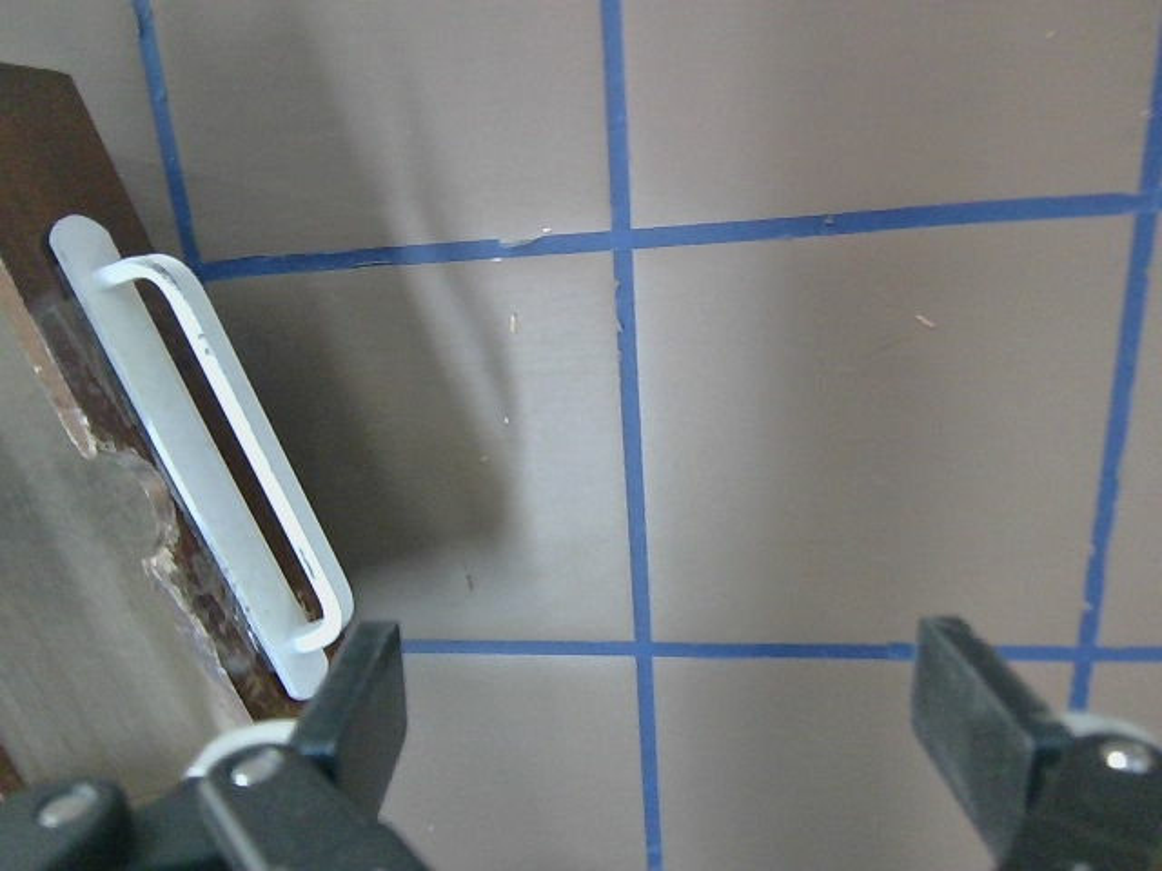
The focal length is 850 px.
Measured across, the long white bar handle at (102, 280) comes to 4.0 centimeters.
The true length of the long white bar handle at (102, 280), not its pixel size, is 16.3 centimeters.
Seen from the camera, the long white bar handle at (102, 280) lies at a depth of 30.1 centimeters.
